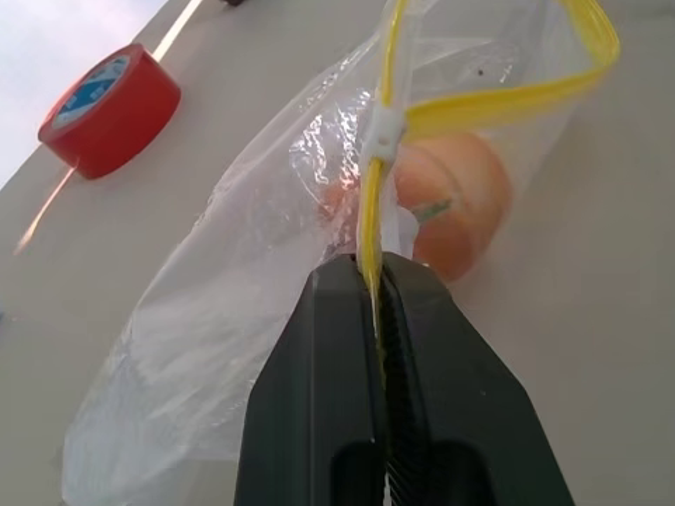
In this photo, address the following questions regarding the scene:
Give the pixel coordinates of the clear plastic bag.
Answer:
[284, 248]

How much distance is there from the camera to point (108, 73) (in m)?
0.435

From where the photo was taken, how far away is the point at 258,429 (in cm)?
6.3

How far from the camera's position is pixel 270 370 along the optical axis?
68 millimetres

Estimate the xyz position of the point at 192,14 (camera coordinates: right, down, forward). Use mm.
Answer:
(-154, -255, 573)

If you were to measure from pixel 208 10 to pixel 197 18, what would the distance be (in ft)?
0.048

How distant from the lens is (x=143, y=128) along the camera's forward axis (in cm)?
41.6

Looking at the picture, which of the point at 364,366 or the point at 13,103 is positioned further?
the point at 13,103

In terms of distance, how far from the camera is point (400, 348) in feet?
0.233

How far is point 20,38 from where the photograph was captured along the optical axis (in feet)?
2.155

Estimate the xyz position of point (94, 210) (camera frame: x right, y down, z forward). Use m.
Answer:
(-0.185, -0.032, 0.413)

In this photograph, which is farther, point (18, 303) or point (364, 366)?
point (18, 303)

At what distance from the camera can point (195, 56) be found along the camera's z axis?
488mm

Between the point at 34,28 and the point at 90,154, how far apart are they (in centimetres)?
38.4

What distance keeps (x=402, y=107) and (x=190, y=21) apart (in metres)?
0.544

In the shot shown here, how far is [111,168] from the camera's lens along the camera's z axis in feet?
1.397

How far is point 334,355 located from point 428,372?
1.1cm
